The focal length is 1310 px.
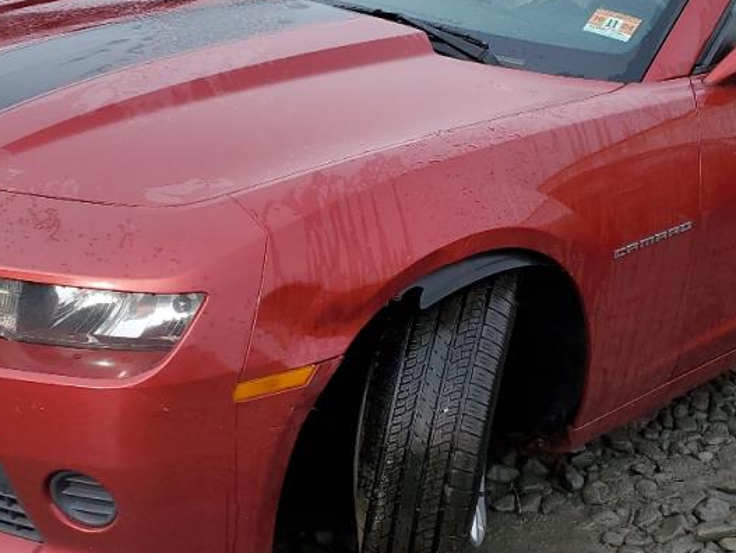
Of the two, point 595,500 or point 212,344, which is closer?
point 212,344

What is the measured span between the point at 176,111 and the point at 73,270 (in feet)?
1.87

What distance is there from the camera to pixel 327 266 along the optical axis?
2.29 metres

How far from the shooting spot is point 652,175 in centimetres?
286

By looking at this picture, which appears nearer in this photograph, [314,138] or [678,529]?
[314,138]

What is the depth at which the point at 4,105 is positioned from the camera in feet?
8.74

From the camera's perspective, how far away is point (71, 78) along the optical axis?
9.16ft

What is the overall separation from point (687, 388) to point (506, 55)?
37.5 inches

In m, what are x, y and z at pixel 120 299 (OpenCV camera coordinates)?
(-0.40, 0.04, 2.18)

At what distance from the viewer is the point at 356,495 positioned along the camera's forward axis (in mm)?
2538

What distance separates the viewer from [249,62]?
9.58 feet

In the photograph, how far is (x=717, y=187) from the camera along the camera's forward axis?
119 inches

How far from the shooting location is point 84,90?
273 centimetres

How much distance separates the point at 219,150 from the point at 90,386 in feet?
1.78

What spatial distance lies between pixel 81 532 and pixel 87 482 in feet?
0.32

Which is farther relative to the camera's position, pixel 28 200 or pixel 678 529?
pixel 678 529

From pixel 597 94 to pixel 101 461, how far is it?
1366 millimetres

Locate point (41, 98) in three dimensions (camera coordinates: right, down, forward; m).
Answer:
(-0.66, -0.36, 2.69)

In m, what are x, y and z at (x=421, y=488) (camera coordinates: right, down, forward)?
(0.10, 0.40, 2.51)

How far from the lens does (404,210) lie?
7.92 ft

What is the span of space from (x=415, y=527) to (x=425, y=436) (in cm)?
20
